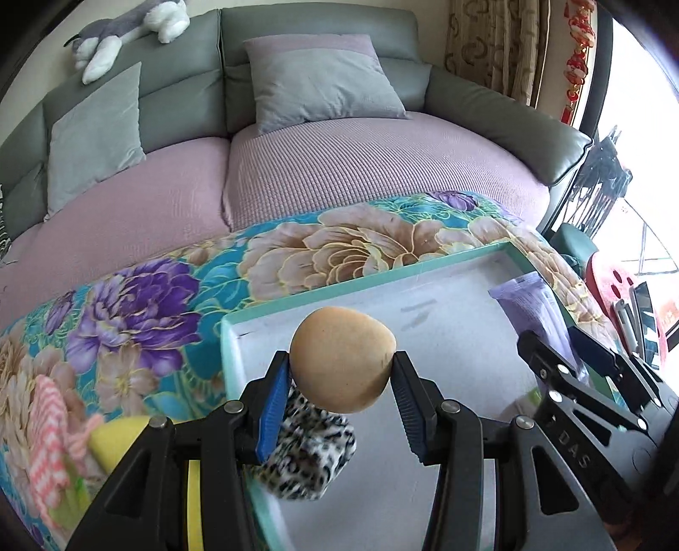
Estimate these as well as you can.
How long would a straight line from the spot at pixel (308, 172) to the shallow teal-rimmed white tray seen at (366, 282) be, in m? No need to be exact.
~0.26 m

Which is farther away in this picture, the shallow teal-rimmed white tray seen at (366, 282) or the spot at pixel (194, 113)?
the spot at pixel (194, 113)

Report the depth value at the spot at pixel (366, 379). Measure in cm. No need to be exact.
~11 cm

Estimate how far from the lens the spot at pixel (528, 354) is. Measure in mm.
~128 mm

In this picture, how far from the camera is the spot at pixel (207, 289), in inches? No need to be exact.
~9 in

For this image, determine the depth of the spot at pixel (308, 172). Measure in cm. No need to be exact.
~39 cm

